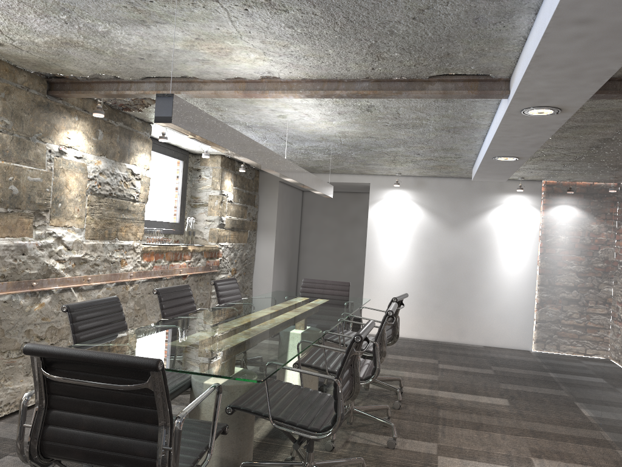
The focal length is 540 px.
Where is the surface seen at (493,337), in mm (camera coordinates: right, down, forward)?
(2335, 1333, 6892)

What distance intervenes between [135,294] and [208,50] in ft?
8.59

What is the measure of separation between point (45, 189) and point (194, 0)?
1.98 meters

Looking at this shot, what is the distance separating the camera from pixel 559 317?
17.7ft

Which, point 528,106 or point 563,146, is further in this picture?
point 563,146

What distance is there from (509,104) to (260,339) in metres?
1.81

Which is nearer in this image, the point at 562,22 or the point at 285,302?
the point at 562,22

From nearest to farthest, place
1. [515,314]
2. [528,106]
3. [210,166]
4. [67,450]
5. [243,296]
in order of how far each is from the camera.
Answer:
1. [67,450]
2. [528,106]
3. [210,166]
4. [515,314]
5. [243,296]

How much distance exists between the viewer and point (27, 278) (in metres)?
3.42

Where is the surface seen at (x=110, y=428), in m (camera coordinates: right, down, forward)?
(-0.65, 0.63, 1.74)

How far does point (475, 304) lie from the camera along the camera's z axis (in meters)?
6.95

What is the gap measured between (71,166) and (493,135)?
294cm

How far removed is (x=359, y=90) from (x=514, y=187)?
4.45 metres

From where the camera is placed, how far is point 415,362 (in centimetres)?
569

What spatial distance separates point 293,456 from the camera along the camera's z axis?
9.39 ft

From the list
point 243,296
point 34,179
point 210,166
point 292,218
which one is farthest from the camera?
point 292,218

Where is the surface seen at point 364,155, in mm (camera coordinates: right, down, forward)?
(565, -830, 5725)

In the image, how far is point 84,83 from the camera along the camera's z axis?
350cm

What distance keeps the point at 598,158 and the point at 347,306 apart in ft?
7.78

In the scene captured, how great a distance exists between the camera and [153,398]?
1697 millimetres

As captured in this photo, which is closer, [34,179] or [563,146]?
[34,179]

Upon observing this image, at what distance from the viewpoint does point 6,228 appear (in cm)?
324

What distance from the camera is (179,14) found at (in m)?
2.31
